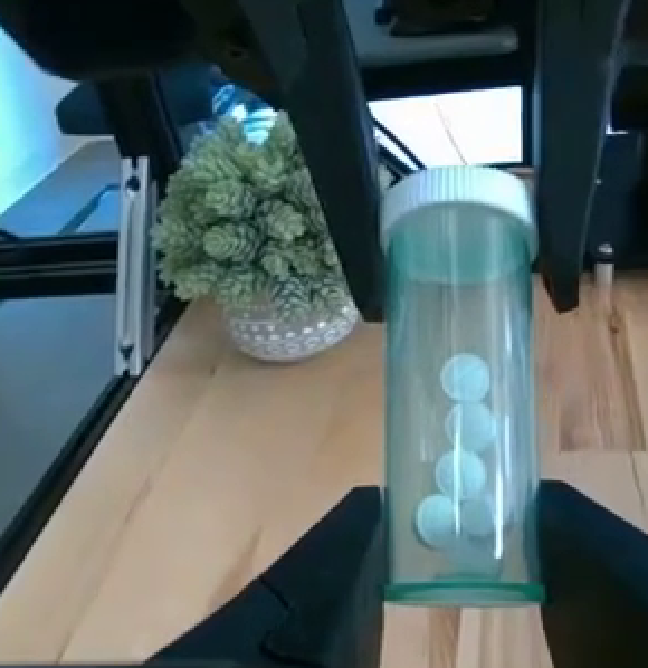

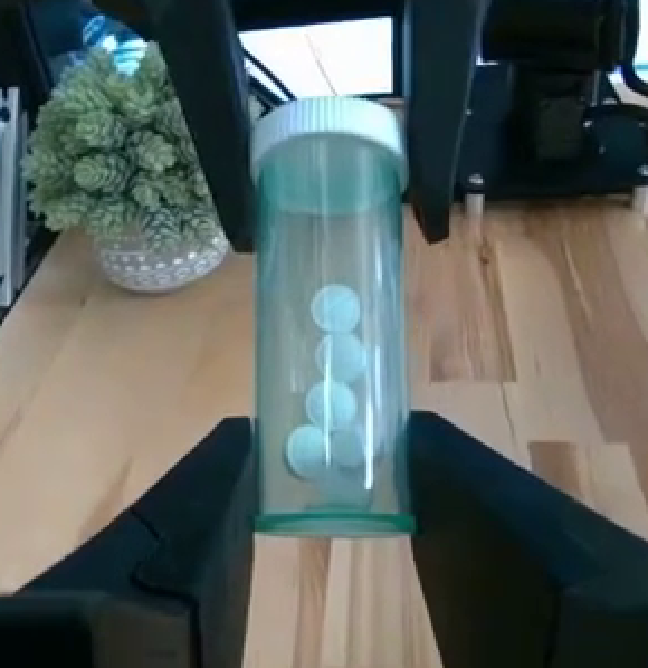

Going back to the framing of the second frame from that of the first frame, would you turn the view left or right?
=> right
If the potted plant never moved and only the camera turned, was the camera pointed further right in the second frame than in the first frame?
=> yes
